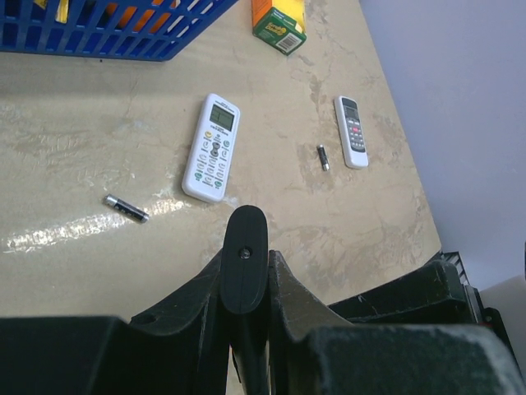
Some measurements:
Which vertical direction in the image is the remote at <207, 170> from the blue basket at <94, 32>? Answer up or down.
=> down
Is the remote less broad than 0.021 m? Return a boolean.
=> false
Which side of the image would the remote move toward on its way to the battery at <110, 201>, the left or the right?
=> left
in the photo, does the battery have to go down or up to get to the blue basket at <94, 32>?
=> up
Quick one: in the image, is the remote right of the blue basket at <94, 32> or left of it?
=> right
